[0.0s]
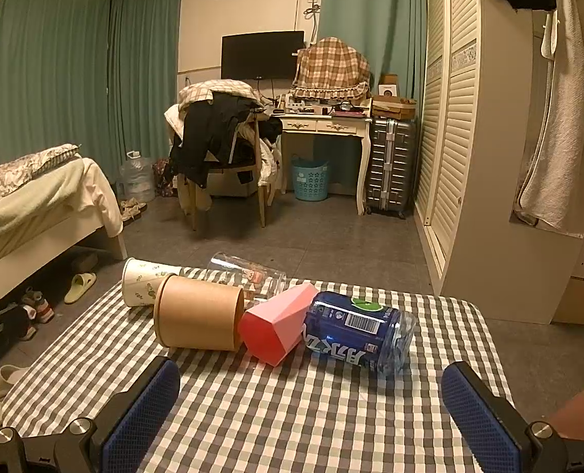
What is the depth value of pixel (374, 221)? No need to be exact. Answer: 7 feet
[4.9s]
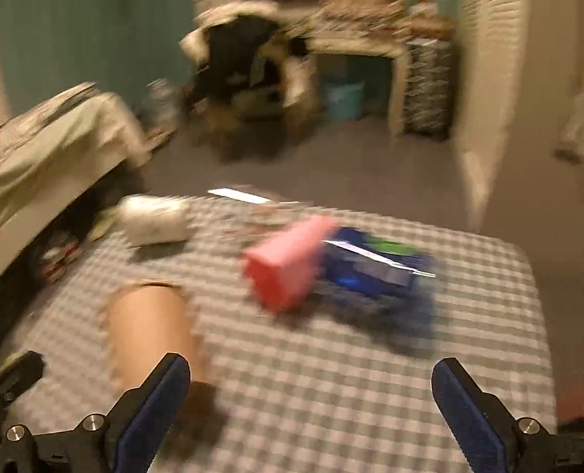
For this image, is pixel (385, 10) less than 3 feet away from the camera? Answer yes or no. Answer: No
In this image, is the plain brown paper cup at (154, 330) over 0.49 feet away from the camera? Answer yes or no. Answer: Yes
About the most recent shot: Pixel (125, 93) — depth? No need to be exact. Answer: 9 feet
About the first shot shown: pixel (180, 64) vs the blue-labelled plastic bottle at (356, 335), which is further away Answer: Pixel (180, 64)
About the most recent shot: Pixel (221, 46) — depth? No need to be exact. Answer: 4 feet
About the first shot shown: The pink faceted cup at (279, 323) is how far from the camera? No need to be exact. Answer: 1 foot
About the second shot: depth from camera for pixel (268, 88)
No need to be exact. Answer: 5 feet
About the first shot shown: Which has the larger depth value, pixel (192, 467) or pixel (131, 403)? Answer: Pixel (192, 467)
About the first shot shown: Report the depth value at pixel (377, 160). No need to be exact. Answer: 7 feet
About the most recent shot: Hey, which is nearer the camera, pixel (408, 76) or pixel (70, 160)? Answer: Pixel (70, 160)
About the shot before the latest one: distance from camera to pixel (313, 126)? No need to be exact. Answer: 7 feet
